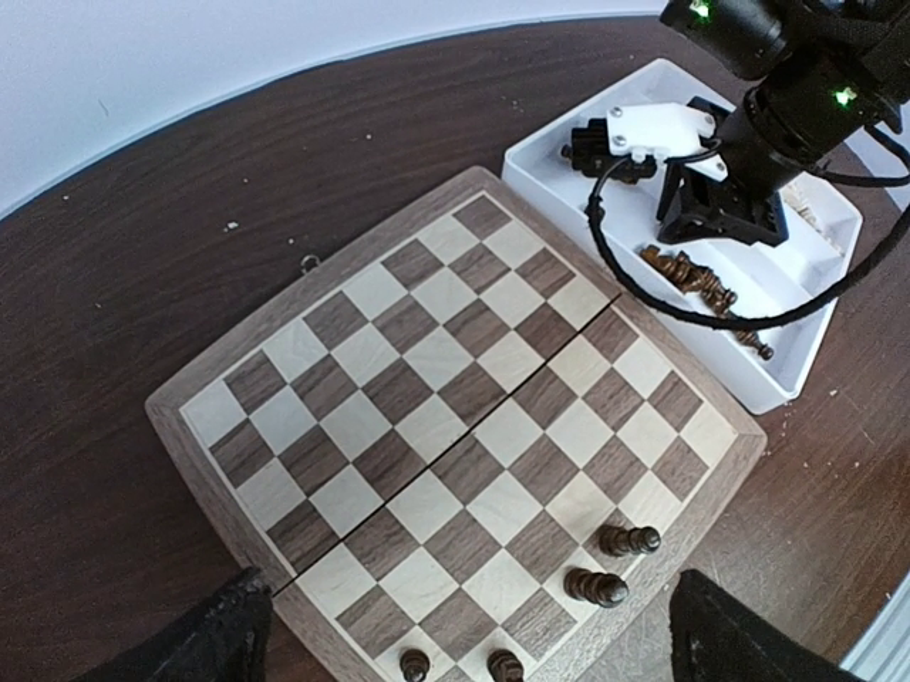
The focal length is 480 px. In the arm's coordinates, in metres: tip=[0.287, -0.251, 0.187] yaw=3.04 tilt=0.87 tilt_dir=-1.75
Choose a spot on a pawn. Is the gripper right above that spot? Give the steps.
Pawn: at (605, 590)
Where the gripper would land: (446, 581)
Error right in the image: about 0.067 m
Error up in the image: about -0.004 m
Image right, in the arm's axes = (cos(yaw), sin(yaw)) = (cos(3.04), sin(3.04)) = (-0.995, 0.101)
Image up, in the arm's axes = (-sin(yaw), cos(yaw)) = (-0.101, -0.995)
Move = error right * image right + error up * image up = 0.067 * (-0.995, 0.101) + (-0.004) * (-0.101, -0.995) = (-0.066, 0.011) m
Target = tip + move = (0.287, -0.251) + (-0.066, 0.011) = (0.221, -0.240) m
Distance to move = sqrt((-0.066)^2 + 0.011^2) = 0.067 m
Lined up (within 0.02 m)? 0.067 >= 0.02, so no
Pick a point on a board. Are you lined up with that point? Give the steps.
Board: at (415, 439)
Where the gripper would land: (446, 581)
Error right in the image: about -0.019 m
Error up in the image: about 0.076 m
Image right, in the arm's axes = (cos(yaw), sin(yaw)) = (cos(3.04), sin(3.04)) = (-0.995, 0.101)
Image up, in the arm's axes = (-sin(yaw), cos(yaw)) = (-0.101, -0.995)
Move = error right * image right + error up * image up = -0.019 * (-0.995, 0.101) + 0.076 * (-0.101, -0.995) = (0.011, -0.078) m
Target = tip + move = (0.287, -0.251) + (0.011, -0.078) = (0.298, -0.329) m
Distance to move = sqrt(0.011^2 + (-0.078)^2) = 0.079 m
Lined up (within 0.02 m)? 0.079 >= 0.02, so no
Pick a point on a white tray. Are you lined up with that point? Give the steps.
White tray: at (772, 280)
Where the gripper would land: (446, 581)
Error right in the image: about 0.259 m
Error up in the image: about 0.208 m
Image right, in the arm's axes = (cos(yaw), sin(yaw)) = (cos(3.04), sin(3.04)) = (-0.995, 0.101)
Image up, in the arm's axes = (-sin(yaw), cos(yaw)) = (-0.101, -0.995)
Move = error right * image right + error up * image up = 0.259 * (-0.995, 0.101) + 0.208 * (-0.101, -0.995) = (-0.279, -0.181) m
Target = tip + move = (0.287, -0.251) + (-0.279, -0.181) = (0.008, -0.432) m
Distance to move = sqrt((-0.279)^2 + (-0.181)^2) = 0.333 m
Lined up (within 0.02 m)? 0.333 >= 0.02, so no
